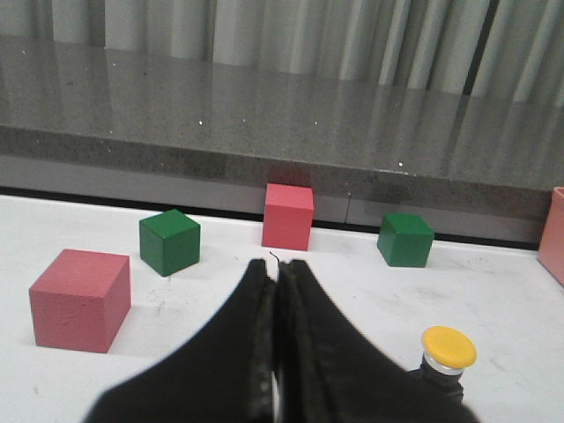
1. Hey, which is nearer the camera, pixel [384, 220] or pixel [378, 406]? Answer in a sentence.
Of pixel [384, 220] and pixel [378, 406], the lower depth value goes to pixel [378, 406].
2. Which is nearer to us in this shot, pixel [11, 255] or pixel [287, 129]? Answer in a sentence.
Comparing how far pixel [11, 255] and pixel [287, 129] are from the camera, the nearer is pixel [11, 255].
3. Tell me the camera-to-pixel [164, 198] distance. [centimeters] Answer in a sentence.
Measured from the camera, pixel [164, 198] is 59.9 centimeters away.
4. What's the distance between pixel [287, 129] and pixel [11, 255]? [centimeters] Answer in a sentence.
Pixel [287, 129] and pixel [11, 255] sit about 40.4 centimeters from each other.
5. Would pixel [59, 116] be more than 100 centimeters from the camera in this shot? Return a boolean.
false
